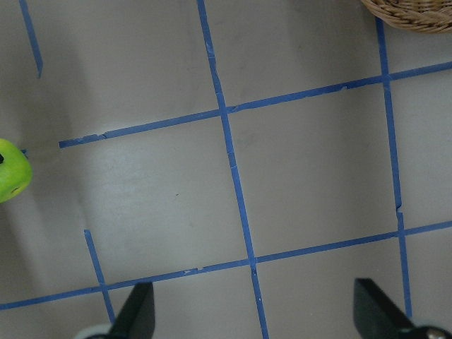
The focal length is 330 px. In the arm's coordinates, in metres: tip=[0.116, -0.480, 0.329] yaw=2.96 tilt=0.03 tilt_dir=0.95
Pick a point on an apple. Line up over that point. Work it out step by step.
Apple: at (16, 173)
Where the gripper would land: (238, 177)
Gap right in the picture ~ -0.283 m
Gap up in the picture ~ 0.024 m
Picture right, in the arm's axes = (cos(yaw), sin(yaw)) = (cos(2.96), sin(2.96)) = (-0.984, 0.181)
Picture up, in the arm's axes = (-sin(yaw), cos(yaw)) = (-0.181, -0.984)
Move = gap right * picture right + gap up * picture up = -0.283 * (-0.984, 0.181) + 0.024 * (-0.181, -0.984) = (0.274, -0.075) m
Target = tip + move = (0.116, -0.480) + (0.274, -0.075) = (0.390, -0.555) m
Distance to move = sqrt(0.274**2 + (-0.075)**2) = 0.284 m
Lined up before moving (within 0.02 m)? 0.284 >= 0.02, so no
